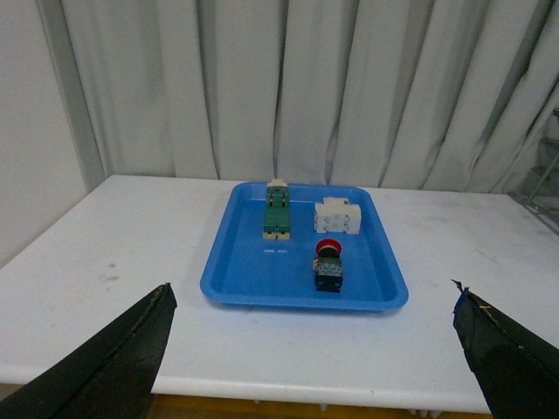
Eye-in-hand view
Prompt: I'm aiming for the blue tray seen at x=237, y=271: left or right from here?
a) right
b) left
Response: b

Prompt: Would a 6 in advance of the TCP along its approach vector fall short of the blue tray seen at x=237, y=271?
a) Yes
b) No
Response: a

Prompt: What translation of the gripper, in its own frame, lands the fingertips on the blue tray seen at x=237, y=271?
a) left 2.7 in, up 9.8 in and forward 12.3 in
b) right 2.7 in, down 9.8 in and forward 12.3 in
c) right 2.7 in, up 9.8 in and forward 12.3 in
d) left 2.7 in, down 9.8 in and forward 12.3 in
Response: d

